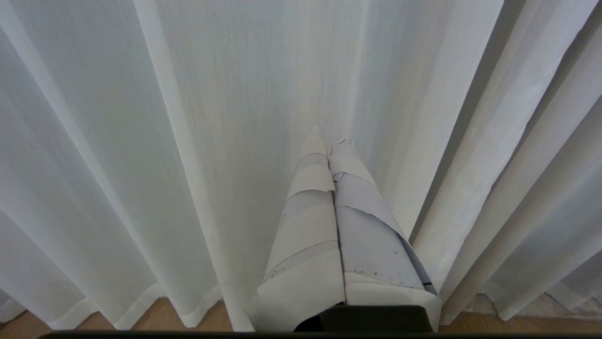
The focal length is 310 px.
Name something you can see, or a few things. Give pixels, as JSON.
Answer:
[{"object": "curtains", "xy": [235, 94]}]

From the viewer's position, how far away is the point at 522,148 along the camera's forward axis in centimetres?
43.2

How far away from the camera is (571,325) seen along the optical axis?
861 millimetres
